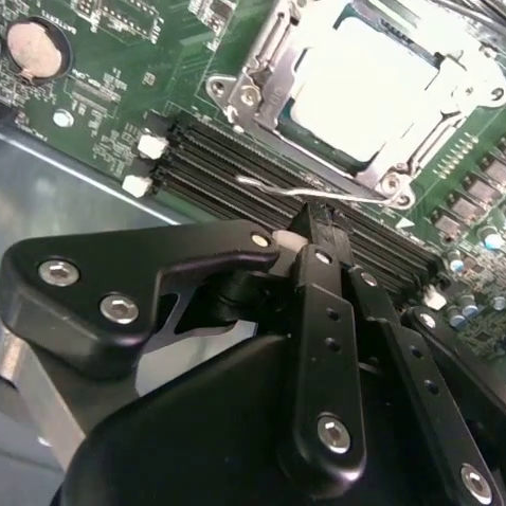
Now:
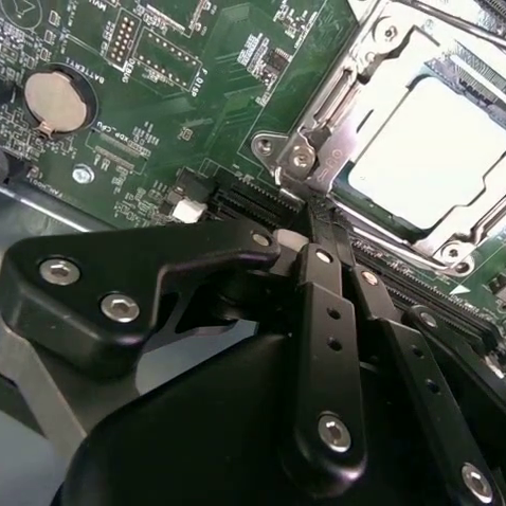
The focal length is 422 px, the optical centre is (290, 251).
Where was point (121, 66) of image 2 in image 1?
[89, 17]
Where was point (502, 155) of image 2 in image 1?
[425, 89]
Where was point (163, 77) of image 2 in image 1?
[126, 27]
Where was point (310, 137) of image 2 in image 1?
[255, 77]
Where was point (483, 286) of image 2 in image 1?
[425, 219]
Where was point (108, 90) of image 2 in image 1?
[80, 40]
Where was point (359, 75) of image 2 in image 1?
[292, 18]
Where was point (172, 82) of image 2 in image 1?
[133, 30]
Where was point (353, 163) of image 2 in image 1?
[293, 100]
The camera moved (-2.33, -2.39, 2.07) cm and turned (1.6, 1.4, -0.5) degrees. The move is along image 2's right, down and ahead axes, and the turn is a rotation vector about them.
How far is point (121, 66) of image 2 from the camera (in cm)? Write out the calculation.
Match in image 1: (89, 17)
Lens distortion: small
Without the rotation = (89, 17) rotated by (-1.6, -1.4, 0.5) degrees = (81, 28)
Disparity in x = 81 - 121 = -40 px
Pixels from centre = 81 - 290 = -209 px
Depth = (focal length * move right - pixels from centre * move ahead) / disparity = (422 * (-2.33) - (-209) * 2.07) / (-40) = (-983.26 - (-432.63)) / (-40) = -550.63 / (-40) = 13.8 cm
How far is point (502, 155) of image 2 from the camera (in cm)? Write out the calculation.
Match in image 1: (425, 89)
Lens distortion: small
Without the rotation = (425, 89) rotated by (-1.6, -1.4, 0.5) degrees = (414, 105)
Disparity in x = 414 - 502 = -88 px
Pixels from centre = 414 - 290 = 124 px
Depth = (focal length * move right - pixels from centre * move ahead) / disparity = (422 * (-2.33) - 124 * 2.07) / (-88) = (-983.26 - 256.68) / (-88) = -1239.94 / (-88) = 14.1 cm
